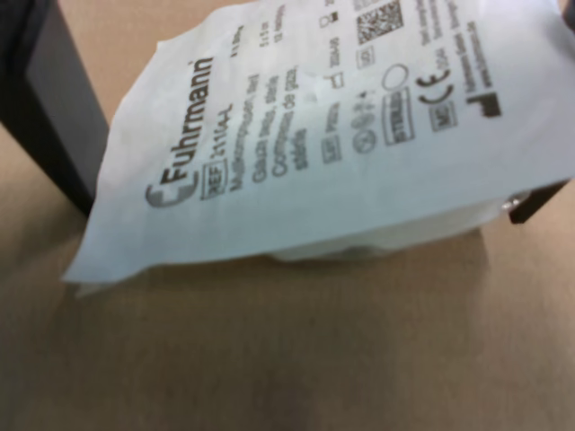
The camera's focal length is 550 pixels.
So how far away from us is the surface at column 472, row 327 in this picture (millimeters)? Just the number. 106
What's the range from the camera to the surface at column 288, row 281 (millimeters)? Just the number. 107
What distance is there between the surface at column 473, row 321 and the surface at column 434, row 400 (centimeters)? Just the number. 1.8
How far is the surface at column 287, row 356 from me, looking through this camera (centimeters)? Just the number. 9.9
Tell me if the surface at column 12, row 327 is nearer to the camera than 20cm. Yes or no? Yes.
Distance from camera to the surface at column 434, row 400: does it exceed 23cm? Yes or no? No.
